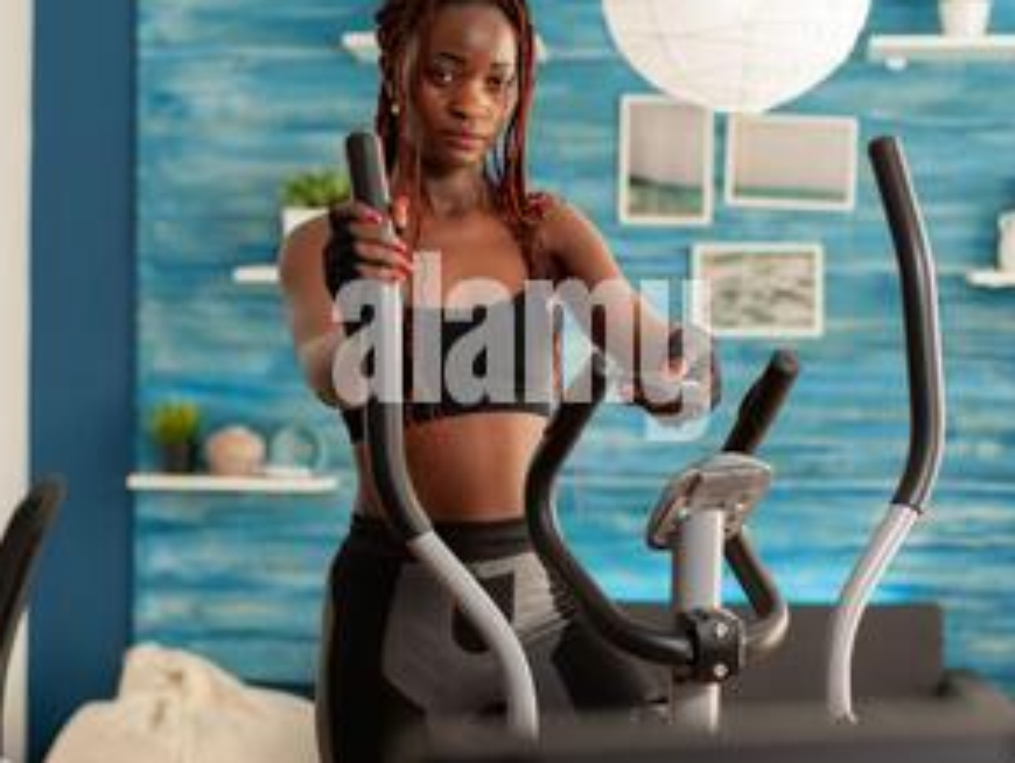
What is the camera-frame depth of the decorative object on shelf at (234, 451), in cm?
428.1
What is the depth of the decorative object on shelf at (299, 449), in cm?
435.5
